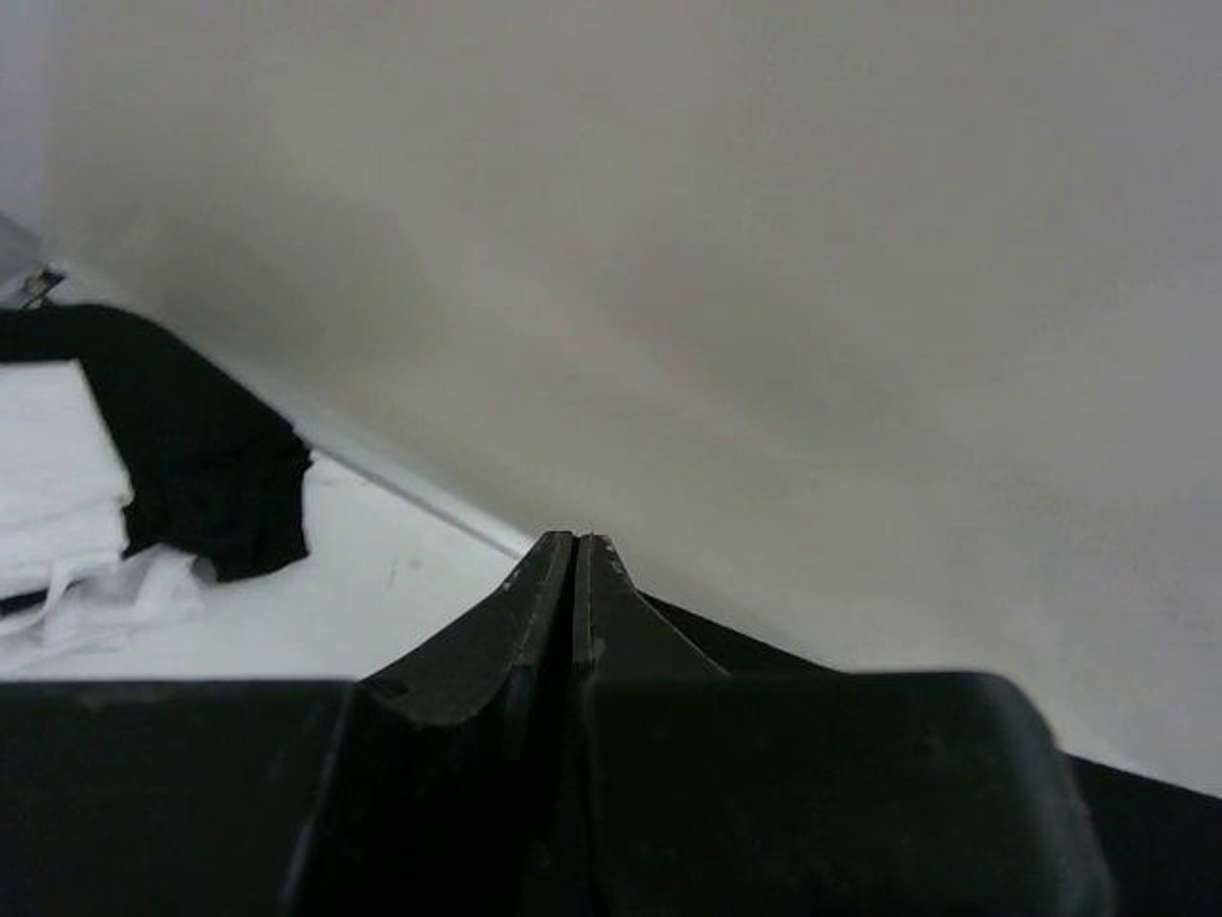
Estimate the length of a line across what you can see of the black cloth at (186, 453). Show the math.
Physical size ≈ 19.8 cm
Endpoints: (87, 305), (265, 571)
Apparent size = √((265 - 87)² + (571 - 305)²) = 320 px
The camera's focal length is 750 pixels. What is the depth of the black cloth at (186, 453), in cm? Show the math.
Depth = focal length × physical size / apparent size = 750 × 19.8 / 320 = 46.4 cm
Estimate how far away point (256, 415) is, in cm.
49.3
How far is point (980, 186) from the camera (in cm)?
34.6
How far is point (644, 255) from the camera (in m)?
0.414
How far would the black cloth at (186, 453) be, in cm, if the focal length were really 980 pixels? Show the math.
Depth = focal length × physical size / apparent size = 980 × 19.8 / 320 = 60.6 cm
